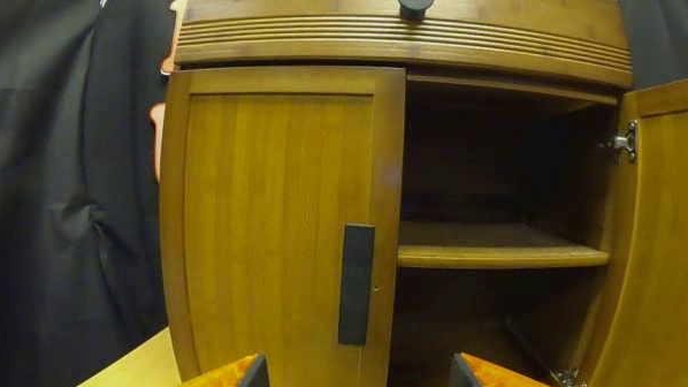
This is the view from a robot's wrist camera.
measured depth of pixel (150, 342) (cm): 73.8
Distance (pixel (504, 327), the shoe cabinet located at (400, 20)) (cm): 74.2
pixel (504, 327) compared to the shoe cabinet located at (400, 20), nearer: shoe cabinet located at (400, 20)
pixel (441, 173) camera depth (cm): 70.6
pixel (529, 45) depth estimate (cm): 33.6
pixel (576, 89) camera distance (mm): 343
